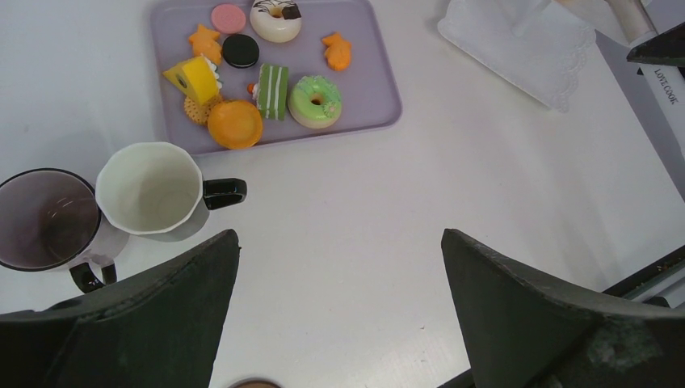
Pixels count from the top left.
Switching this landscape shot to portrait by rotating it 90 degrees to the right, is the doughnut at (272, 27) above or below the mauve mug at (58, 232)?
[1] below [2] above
1
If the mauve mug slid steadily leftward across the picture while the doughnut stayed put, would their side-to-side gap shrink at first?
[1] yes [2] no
2
